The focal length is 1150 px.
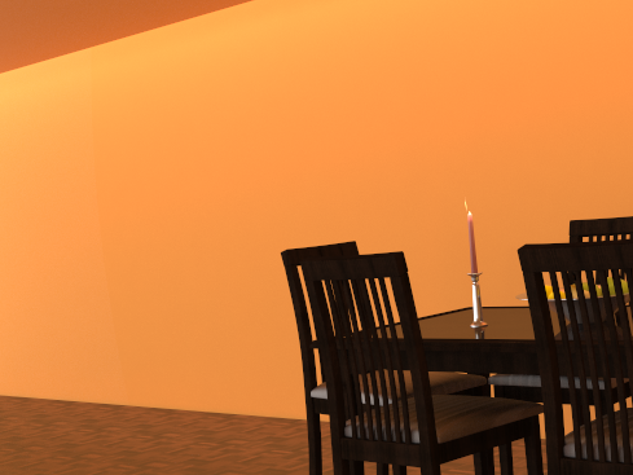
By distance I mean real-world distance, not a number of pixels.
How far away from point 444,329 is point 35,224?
12.6ft

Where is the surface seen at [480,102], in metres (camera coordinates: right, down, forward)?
(0.60, -0.49, 4.24)

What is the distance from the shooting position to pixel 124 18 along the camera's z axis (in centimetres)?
449

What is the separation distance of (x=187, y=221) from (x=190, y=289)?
0.32 meters

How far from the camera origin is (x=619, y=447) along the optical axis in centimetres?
218

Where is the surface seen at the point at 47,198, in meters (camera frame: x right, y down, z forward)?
(-1.45, -0.21, 6.16)

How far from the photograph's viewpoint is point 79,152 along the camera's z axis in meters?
5.92

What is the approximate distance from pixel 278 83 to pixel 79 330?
1959 millimetres

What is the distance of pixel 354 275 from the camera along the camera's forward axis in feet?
8.20

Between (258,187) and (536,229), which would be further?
(258,187)

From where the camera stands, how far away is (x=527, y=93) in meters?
4.11

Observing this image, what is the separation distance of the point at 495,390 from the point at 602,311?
0.58 meters

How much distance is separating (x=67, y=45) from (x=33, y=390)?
7.48ft

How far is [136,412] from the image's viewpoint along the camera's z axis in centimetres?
559

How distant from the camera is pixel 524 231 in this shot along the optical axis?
416 centimetres

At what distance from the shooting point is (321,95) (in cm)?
476

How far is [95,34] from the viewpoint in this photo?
15.7 ft

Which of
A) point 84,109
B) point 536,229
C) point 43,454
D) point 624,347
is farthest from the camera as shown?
point 84,109

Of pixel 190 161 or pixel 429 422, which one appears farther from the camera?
pixel 190 161

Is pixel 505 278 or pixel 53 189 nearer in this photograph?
pixel 505 278

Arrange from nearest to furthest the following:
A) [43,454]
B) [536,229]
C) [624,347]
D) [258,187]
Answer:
[624,347], [536,229], [43,454], [258,187]

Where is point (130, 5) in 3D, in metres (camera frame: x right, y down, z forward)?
(-0.68, -0.85, 4.24)

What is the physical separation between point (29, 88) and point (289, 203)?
200 centimetres
